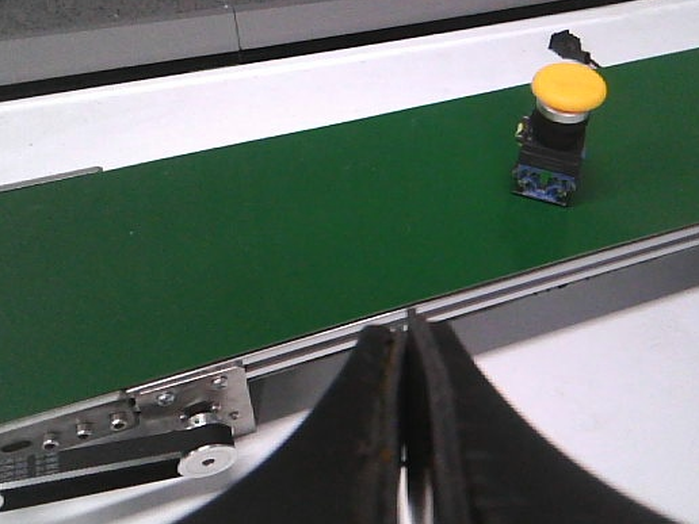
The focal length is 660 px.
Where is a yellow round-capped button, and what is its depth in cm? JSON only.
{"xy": [565, 85], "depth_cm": 34.2}
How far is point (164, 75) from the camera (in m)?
0.577
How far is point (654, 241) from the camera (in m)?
0.372
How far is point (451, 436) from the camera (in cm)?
7.9
